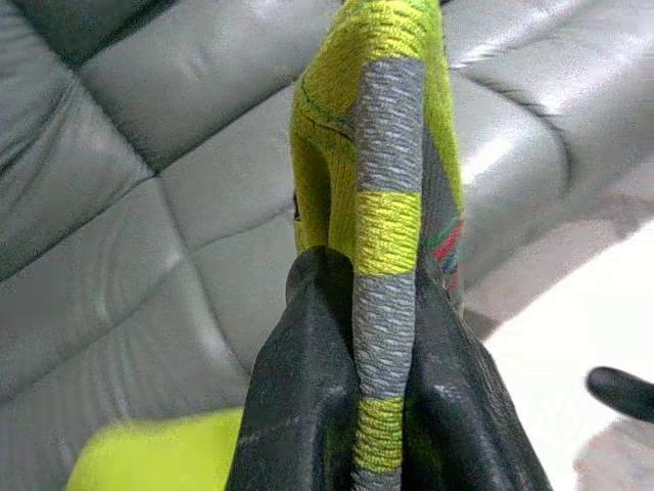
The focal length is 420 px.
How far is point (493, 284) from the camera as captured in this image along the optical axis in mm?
912

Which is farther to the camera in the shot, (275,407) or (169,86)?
(169,86)

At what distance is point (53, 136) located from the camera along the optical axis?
78.7 centimetres

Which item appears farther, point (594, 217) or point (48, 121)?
point (594, 217)

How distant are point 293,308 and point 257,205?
0.63 metres

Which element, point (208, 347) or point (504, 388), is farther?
point (208, 347)

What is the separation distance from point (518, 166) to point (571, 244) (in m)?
0.44

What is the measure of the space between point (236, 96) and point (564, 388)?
842 millimetres

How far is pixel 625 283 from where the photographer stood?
0.84 m

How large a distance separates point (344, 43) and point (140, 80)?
2.899 feet

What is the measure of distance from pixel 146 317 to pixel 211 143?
1.261 feet

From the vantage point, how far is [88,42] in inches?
31.39

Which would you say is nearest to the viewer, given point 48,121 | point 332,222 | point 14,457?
point 332,222

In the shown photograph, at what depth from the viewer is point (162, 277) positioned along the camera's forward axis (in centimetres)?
65.6

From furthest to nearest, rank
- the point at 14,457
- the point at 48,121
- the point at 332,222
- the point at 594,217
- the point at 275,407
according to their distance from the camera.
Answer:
the point at 594,217 → the point at 48,121 → the point at 14,457 → the point at 332,222 → the point at 275,407

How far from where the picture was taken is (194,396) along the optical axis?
528 mm

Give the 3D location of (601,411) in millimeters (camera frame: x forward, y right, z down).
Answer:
(727, 477, 297)

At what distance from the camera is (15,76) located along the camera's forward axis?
2.477 feet

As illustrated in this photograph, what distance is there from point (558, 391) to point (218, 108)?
84.8cm

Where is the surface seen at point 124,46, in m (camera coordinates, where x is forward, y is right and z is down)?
(0.805, -0.407, -0.387)

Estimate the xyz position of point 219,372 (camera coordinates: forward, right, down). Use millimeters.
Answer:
(533, -145, 166)

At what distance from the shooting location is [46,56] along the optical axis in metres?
0.78

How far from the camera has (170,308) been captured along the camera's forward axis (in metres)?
0.60
